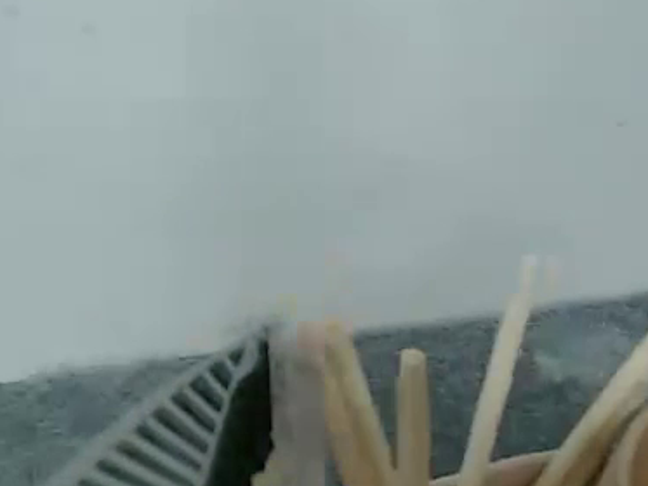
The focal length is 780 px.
Q1. Depth of point x=191, y=438 from the viewer?
[1] 338 mm [2] 98 mm [3] 182 mm
A1. [2] 98 mm

Q2. Is the distance from the camera to point x=244, y=33 greater than the distance to point x=522, y=148?
[1] Yes [2] No
A2. [2] No

Q3. What is the distance between the camera and point x=572, y=113?
[1] 636 mm [2] 337 mm [3] 179 mm [4] 95 mm
A3. [2] 337 mm

Q4. Which one is more in the foreground, point x=18, y=328 or point x=377, y=113?
[1] point x=18, y=328 [2] point x=377, y=113
A4. [2] point x=377, y=113

Q5. How much is the distance from point x=377, y=113 to point x=18, y=328?
[1] 120 mm [2] 75 mm [3] 46 mm [4] 194 mm
A5. [4] 194 mm

Q6. What's the distance to point x=7, y=35 from the camera position?
[1] 260 mm [2] 174 mm [3] 78 mm [4] 116 mm
A6. [1] 260 mm

